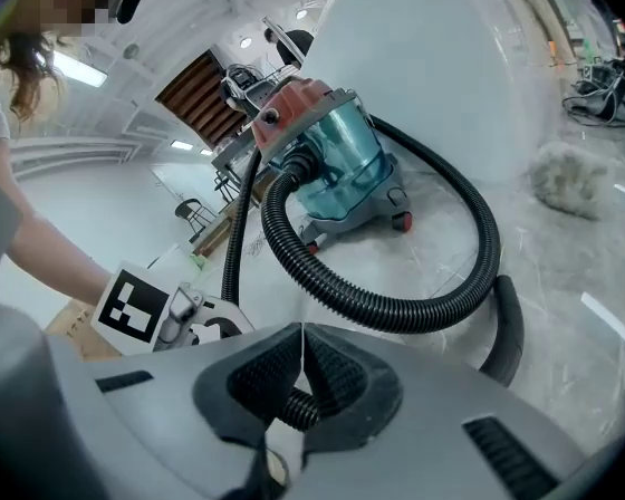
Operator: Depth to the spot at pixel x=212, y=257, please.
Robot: 76.4 inches, roughly.
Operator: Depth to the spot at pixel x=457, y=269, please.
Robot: 10.0 inches, roughly.
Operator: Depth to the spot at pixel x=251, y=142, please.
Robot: 70.6 inches, roughly.
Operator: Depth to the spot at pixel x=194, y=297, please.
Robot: 6.3 inches, roughly.
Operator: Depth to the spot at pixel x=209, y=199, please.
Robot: 177.2 inches, roughly.
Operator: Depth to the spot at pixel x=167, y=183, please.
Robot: 117.9 inches, roughly.
